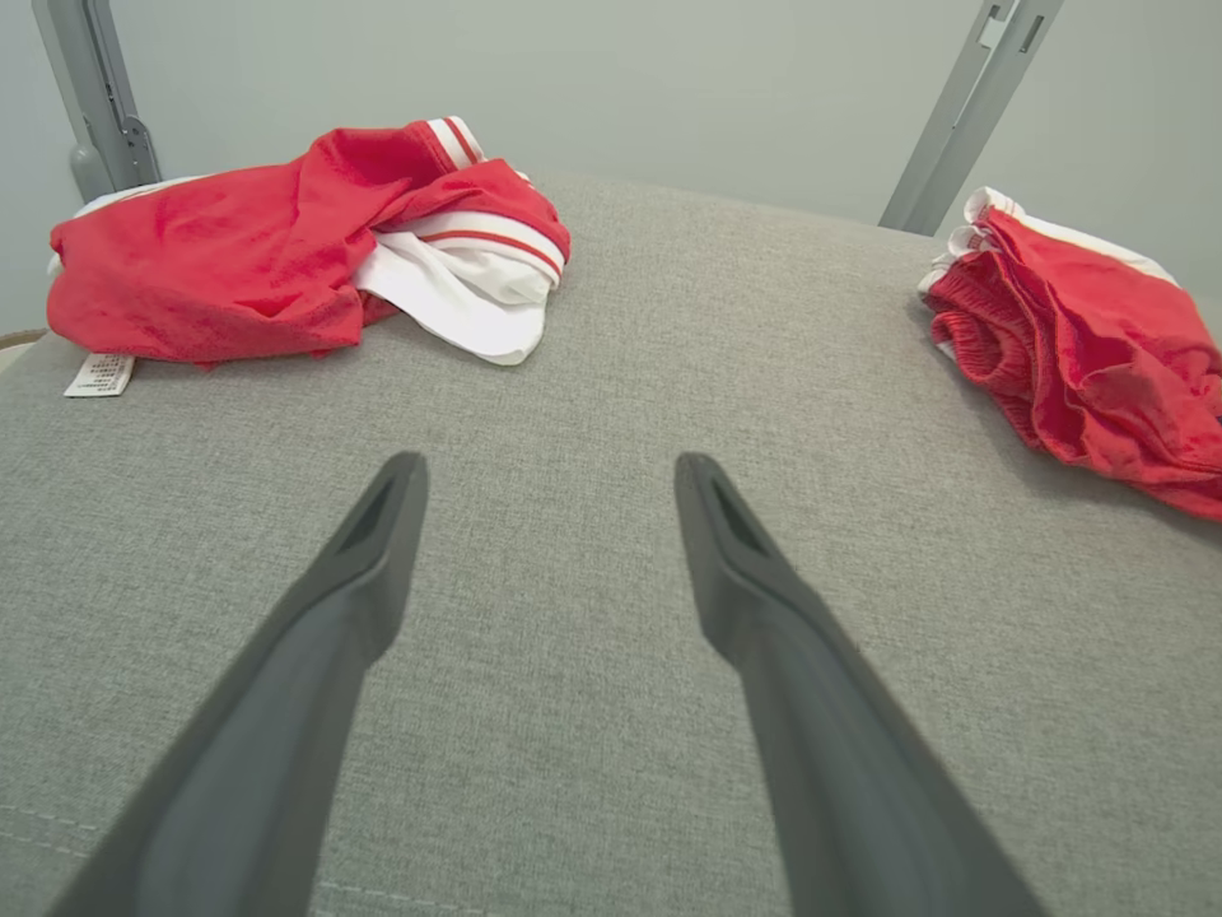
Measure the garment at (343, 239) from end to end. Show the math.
Real size ~ 24.0 cm
Edge pixels: (51, 238), (569, 241)
Apparent size = sqrt((569 - 51)**2 + (241 - 238)**2) = 518 px
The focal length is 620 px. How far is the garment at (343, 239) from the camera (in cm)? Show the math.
Distance from the camera = focal length * real size / apparent size = 620 * 24.0 / 518 = 28.7 cm
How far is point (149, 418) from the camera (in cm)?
25.3
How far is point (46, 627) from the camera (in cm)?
19.4
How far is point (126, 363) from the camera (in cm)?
26.9
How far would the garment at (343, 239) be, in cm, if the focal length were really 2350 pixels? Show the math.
Distance from the camera = focal length * real size / apparent size = 2350 * 24.0 / 518 = 108.9 cm
